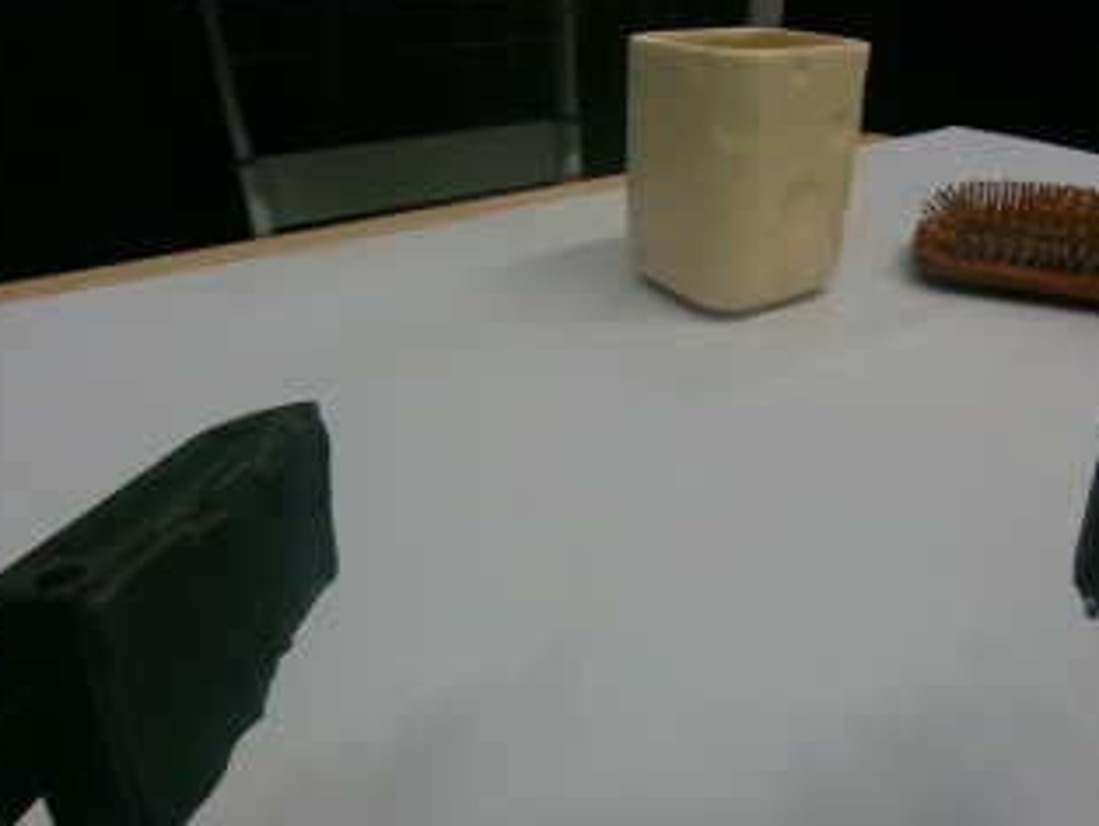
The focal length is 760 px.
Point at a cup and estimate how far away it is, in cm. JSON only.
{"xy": [740, 166], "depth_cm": 30.4}
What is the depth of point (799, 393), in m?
0.288
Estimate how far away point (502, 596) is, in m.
0.198
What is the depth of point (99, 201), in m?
1.485
